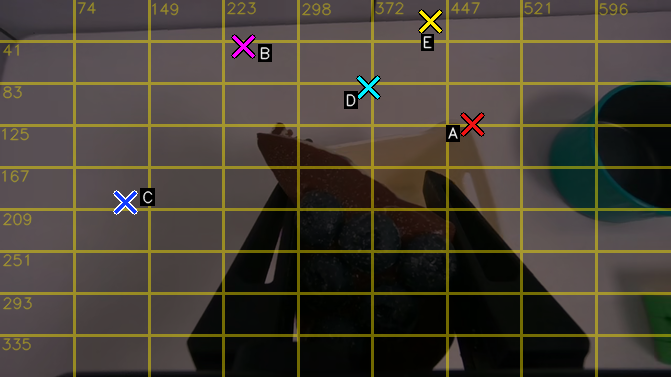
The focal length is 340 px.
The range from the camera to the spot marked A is 13.5 in.
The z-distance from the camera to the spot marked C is 12.8 in.
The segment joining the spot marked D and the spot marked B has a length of 5.7 in.
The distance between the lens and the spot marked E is 14.7 in.
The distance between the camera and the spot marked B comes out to 14.5 in.
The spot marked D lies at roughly 14.0 in from the camera.
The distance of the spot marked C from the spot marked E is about 14.6 in.
